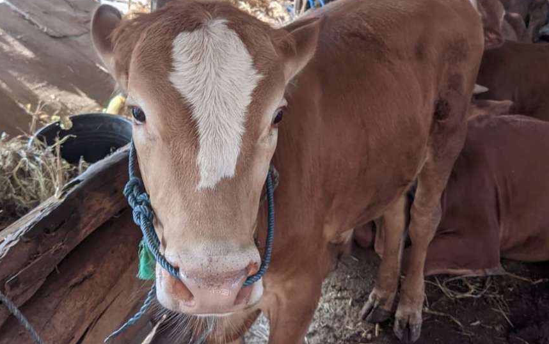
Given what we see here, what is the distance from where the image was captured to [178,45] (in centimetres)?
144

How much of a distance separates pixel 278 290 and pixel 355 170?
0.61 metres

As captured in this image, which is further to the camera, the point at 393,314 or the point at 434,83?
the point at 393,314

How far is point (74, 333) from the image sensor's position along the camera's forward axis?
1.80 metres

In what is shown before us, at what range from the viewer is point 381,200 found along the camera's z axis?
107 inches

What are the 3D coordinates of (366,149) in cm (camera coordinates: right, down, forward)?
(39, -9, 243)

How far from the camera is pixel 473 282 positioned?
371 cm

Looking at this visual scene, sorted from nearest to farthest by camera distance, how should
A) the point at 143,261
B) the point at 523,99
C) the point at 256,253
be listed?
the point at 256,253
the point at 143,261
the point at 523,99

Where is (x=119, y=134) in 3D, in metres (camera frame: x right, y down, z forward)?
(-0.84, -0.20, 3.11)

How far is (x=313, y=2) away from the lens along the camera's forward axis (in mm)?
5056

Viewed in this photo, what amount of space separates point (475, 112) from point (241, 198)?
3361 mm

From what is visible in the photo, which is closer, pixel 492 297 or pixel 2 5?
pixel 492 297

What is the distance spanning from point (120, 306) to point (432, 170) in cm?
188

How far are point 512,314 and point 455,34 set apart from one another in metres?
1.72

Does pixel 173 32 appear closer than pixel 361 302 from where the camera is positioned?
Yes

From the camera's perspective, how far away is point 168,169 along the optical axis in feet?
4.63

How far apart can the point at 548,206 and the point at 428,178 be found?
104cm

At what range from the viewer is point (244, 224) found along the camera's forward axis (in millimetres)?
1397

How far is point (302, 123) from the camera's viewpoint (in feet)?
6.86

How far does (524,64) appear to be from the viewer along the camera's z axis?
16.7 ft

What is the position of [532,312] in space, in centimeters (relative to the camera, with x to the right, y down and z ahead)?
(155, 85, 345)

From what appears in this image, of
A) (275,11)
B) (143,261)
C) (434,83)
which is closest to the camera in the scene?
(143,261)

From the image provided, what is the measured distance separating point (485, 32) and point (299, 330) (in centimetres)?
333
